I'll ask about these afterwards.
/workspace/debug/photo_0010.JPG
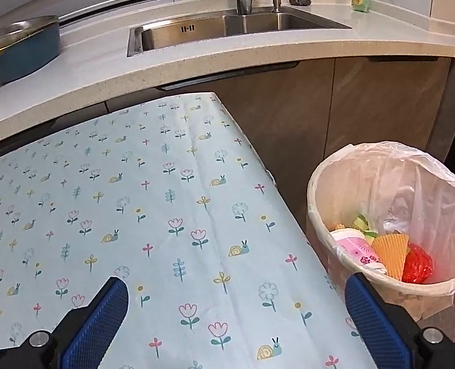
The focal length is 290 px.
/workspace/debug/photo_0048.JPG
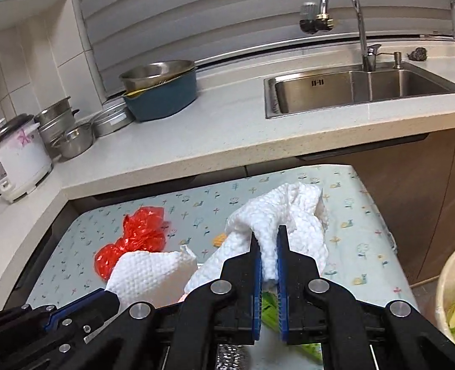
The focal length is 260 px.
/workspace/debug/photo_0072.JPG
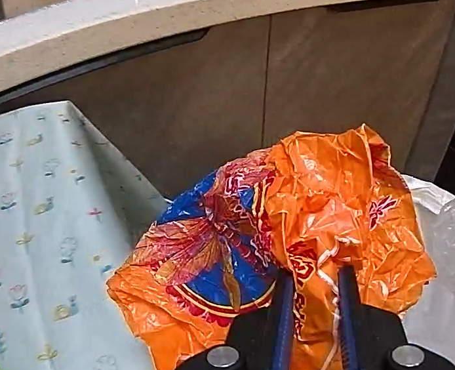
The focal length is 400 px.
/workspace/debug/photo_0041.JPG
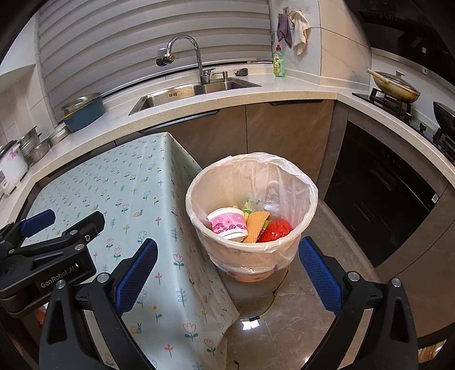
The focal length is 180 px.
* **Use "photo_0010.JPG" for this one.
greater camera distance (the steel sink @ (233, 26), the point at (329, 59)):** The steel sink @ (233, 26)
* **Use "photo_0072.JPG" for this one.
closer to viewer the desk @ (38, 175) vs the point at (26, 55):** The desk @ (38, 175)
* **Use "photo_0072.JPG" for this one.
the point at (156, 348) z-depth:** 142 millimetres
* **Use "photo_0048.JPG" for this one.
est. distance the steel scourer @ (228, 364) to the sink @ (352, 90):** 938 millimetres
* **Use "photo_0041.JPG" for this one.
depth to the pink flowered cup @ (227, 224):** 379 millimetres
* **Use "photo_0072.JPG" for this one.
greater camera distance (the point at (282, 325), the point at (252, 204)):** The point at (252, 204)
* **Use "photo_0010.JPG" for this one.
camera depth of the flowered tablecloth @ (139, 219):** 302 millimetres
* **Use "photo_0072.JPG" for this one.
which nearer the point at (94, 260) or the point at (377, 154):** The point at (377, 154)
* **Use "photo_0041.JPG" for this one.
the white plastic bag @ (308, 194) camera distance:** 318 millimetres
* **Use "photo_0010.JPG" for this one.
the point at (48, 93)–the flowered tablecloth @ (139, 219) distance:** 391 millimetres
